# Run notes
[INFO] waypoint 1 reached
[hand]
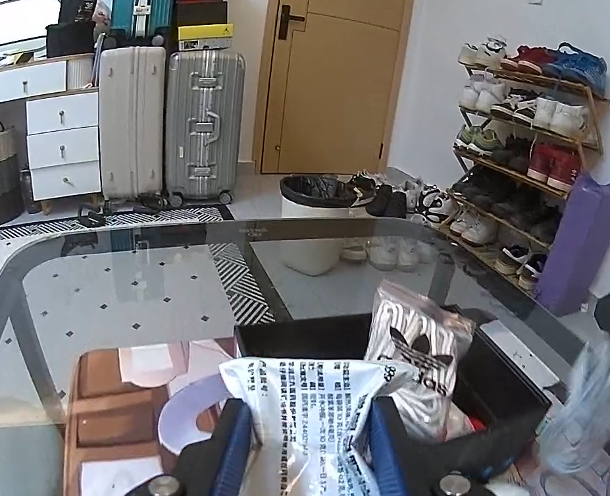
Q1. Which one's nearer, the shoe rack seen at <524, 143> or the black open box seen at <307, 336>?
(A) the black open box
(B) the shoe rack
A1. (A) the black open box

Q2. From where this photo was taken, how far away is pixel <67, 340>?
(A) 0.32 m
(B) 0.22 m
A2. (A) 0.32 m

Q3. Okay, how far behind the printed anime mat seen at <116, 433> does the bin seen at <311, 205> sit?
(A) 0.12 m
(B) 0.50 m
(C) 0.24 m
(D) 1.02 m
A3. (D) 1.02 m

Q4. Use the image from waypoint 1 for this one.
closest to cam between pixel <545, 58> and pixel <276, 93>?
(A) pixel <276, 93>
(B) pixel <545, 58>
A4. (B) pixel <545, 58>

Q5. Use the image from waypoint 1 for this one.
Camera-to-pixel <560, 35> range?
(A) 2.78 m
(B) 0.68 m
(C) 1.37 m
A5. (C) 1.37 m

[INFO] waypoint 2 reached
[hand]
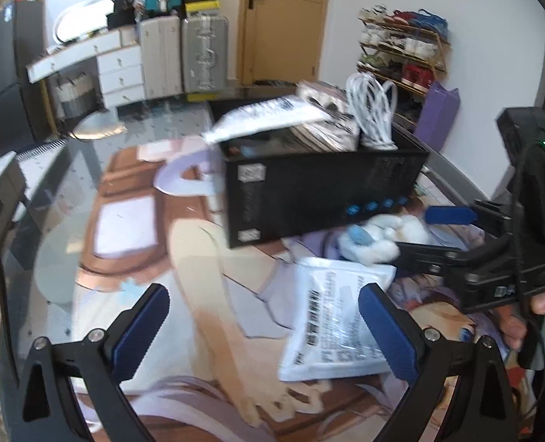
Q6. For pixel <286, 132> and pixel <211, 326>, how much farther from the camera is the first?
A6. 0.04 m.

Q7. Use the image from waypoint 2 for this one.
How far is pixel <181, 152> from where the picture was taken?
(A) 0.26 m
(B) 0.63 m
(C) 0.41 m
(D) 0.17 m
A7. (A) 0.26 m

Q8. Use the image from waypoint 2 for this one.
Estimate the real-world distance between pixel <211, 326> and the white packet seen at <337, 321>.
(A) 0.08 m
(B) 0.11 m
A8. (A) 0.08 m

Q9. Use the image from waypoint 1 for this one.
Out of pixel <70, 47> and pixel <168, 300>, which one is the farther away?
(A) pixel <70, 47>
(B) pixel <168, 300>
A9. (A) pixel <70, 47>

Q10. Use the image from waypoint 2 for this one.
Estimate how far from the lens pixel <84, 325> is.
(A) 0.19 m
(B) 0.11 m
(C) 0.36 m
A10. (B) 0.11 m

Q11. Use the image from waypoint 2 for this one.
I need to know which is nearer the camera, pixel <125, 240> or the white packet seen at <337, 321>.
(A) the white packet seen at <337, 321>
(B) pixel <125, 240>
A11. (A) the white packet seen at <337, 321>

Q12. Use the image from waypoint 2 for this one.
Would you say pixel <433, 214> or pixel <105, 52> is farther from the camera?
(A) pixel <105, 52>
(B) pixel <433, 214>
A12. (A) pixel <105, 52>

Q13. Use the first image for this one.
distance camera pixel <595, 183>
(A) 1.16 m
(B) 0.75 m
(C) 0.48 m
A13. (A) 1.16 m

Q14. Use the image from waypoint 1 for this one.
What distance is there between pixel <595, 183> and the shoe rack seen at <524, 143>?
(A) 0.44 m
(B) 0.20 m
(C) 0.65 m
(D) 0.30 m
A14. (A) 0.44 m

